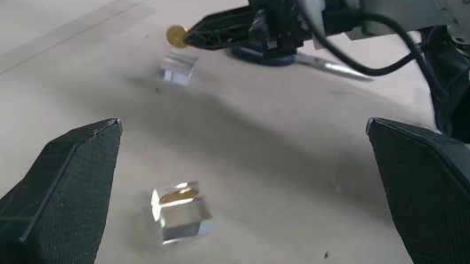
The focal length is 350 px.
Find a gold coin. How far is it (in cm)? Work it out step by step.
Position in the image: (175, 33)
Edges: (176, 25), (176, 47)
Size in pixels = 47 - 25 = 22 px
True size ≈ 2.0 cm
Depth = focal length × true size / size in pixels = 350 × 2.0 / 22 = 31.8 cm
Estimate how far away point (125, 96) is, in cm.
28.7
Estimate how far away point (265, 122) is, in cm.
29.4
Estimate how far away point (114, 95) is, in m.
0.285
